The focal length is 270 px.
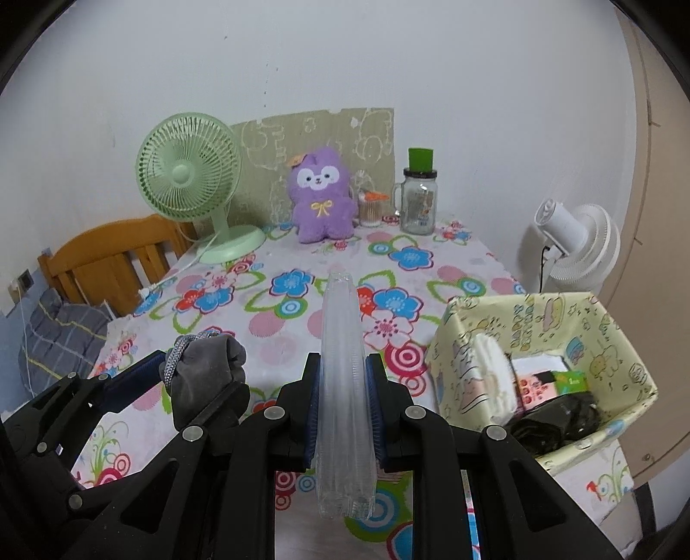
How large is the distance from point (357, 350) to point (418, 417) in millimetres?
42

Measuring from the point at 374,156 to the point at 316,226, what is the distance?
0.787ft

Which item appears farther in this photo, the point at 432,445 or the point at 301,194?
the point at 301,194

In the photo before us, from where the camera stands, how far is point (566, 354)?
23.4 cm

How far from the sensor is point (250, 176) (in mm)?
595

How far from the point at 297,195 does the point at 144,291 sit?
0.39 metres

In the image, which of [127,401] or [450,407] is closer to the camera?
[127,401]

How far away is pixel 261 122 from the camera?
51.6 centimetres

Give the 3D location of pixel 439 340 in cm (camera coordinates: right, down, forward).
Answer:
(8.8, 4.2, 23.1)

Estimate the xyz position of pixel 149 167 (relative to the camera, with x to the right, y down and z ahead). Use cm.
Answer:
(-35.6, -23.6, 35.1)

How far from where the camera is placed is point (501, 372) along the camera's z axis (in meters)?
0.15

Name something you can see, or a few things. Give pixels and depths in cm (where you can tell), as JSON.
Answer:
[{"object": "wooden chair", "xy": [116, 258], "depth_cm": 64.5}, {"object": "clear plastic packet", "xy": [342, 366]}, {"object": "green lid", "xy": [421, 159], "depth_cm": 46.6}, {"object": "cotton swab cup", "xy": [370, 211], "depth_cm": 58.3}, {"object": "yellow patterned storage box", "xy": [604, 327]}, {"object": "white fan", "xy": [578, 241]}]

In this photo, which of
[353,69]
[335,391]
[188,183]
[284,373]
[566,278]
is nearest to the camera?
[335,391]

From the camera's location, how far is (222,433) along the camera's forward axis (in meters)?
0.07

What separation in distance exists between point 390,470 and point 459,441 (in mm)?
23

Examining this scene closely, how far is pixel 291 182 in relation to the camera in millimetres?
547

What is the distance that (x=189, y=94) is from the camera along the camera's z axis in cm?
43.7

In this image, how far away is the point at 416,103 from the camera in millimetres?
497
